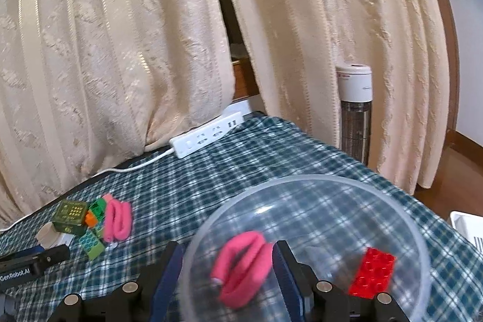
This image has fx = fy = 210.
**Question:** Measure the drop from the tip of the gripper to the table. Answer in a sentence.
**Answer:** The fingertips are 3.2 inches off the table.

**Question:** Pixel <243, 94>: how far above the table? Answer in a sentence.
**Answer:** Relative to the table, the height of pixel <243, 94> is 2.4 inches.

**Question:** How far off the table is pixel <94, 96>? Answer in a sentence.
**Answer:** Measured up from the table, pixel <94, 96> is at 8.2 inches.

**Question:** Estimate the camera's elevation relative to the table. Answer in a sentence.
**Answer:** The camera is 7.2 inches above the table.

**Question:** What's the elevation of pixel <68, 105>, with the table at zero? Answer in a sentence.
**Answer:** Pixel <68, 105> is 9.1 inches above the table.

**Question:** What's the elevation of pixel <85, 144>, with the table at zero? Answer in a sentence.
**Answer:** Measured up from the table, pixel <85, 144> is at 4.2 inches.

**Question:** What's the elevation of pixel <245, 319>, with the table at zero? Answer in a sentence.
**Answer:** Measured up from the table, pixel <245, 319> is at 0.0 inches.

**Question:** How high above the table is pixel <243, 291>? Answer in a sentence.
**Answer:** Measured up from the table, pixel <243, 291> is at 0.8 inches.

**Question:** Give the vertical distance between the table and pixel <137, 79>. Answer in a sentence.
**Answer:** Relative to the table, the height of pixel <137, 79> is 7.9 inches.

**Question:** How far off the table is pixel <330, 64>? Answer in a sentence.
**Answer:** Relative to the table, the height of pixel <330, 64> is 5.0 inches.

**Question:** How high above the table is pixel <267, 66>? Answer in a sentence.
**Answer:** Measured up from the table, pixel <267, 66> is at 5.1 inches.

